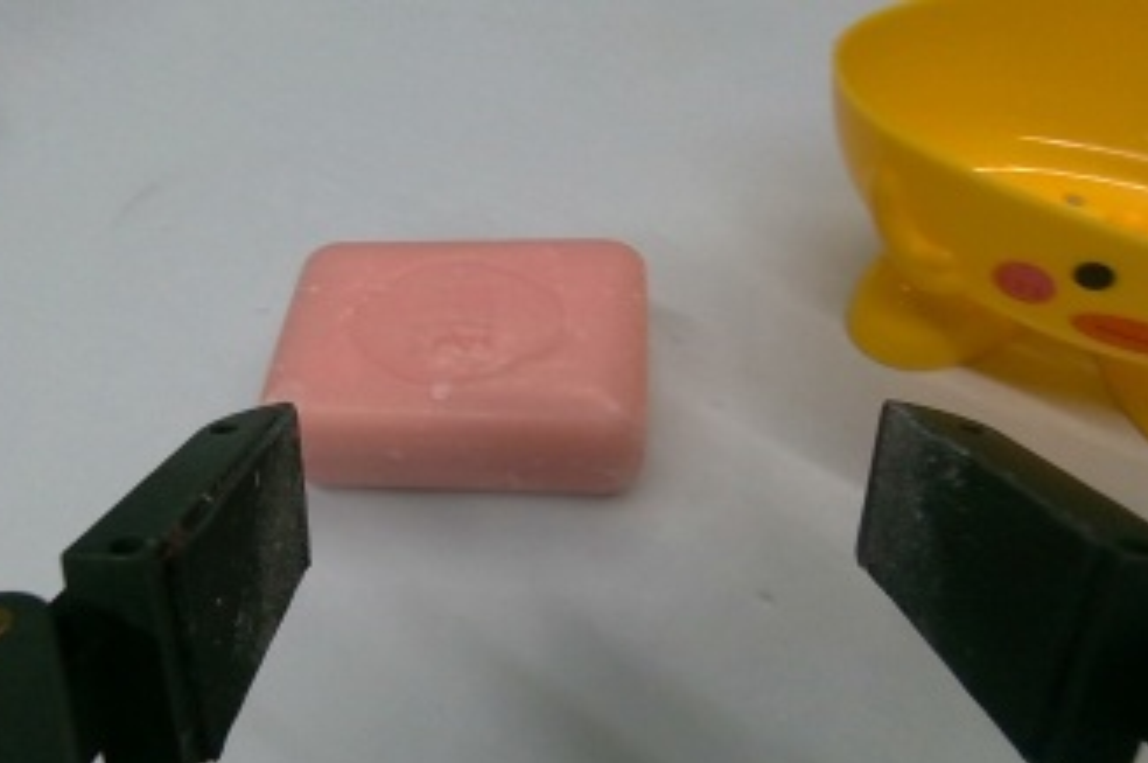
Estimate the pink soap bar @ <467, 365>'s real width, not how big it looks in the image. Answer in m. 0.074 m
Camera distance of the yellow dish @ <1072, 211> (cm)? 11.4 cm
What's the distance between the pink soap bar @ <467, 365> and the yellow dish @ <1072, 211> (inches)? 4.0 in
